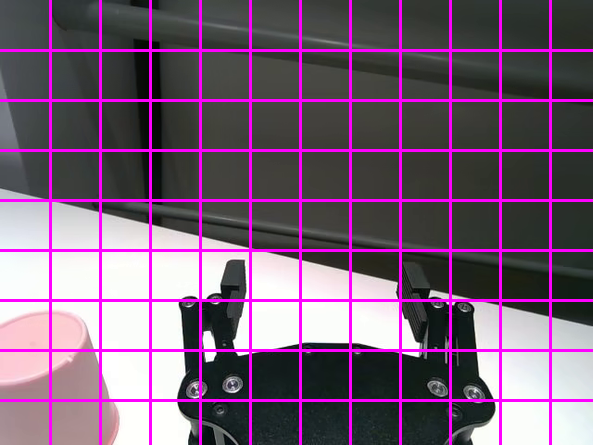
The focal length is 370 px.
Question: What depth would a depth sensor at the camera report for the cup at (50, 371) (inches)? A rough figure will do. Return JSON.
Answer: {"estimate_in": 7}

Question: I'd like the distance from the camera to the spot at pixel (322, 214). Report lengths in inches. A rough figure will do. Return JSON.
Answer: {"estimate_in": 37}

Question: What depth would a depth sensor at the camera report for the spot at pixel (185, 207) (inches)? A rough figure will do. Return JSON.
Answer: {"estimate_in": 38}

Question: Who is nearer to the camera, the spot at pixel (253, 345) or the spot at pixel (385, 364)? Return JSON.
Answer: {"estimate": "spot at pixel (385, 364)"}

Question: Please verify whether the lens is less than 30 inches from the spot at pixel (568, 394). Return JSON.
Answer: {"estimate": true}

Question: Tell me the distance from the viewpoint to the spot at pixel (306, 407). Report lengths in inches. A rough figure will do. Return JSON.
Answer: {"estimate_in": 4}

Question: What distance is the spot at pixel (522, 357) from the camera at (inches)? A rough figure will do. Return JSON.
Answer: {"estimate_in": 14}

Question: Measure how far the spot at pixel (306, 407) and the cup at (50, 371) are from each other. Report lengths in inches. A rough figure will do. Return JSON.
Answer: {"estimate_in": 6}

